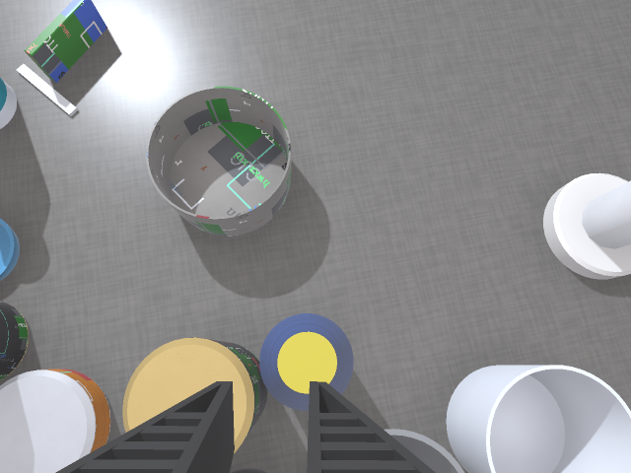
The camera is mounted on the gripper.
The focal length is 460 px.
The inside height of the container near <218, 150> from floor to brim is 5.2 centimeters.
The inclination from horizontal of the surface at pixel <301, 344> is 0°.
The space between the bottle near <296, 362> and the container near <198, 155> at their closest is 8.6 centimeters.
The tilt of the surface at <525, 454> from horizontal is 0°.
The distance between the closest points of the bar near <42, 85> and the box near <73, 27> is 0.5 centimeters.
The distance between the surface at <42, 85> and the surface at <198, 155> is 16.1 centimeters.
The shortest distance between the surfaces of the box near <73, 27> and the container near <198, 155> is 13.2 centimeters.
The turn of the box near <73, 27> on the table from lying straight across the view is 56°.
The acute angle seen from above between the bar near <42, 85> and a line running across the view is 40°.
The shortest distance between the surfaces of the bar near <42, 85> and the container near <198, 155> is 10.1 centimeters.
